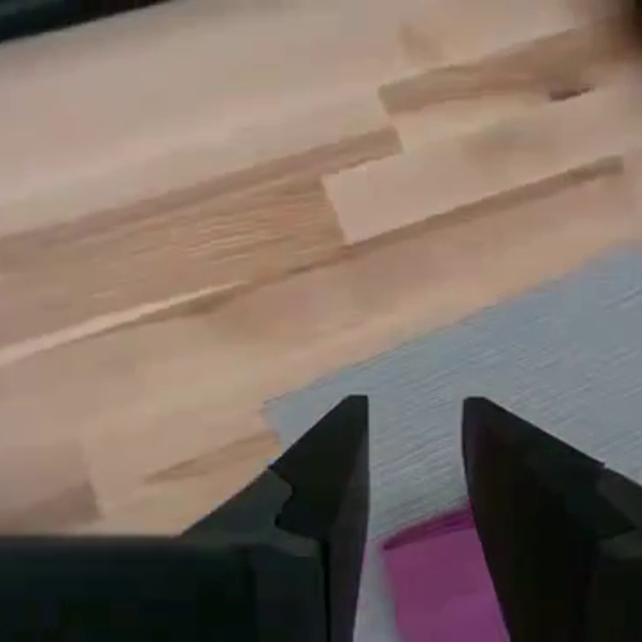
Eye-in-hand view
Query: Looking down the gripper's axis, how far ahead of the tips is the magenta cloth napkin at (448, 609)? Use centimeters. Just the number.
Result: 12.2
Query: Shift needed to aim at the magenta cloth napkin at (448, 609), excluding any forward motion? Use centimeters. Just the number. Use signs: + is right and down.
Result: 2.7, 17.0
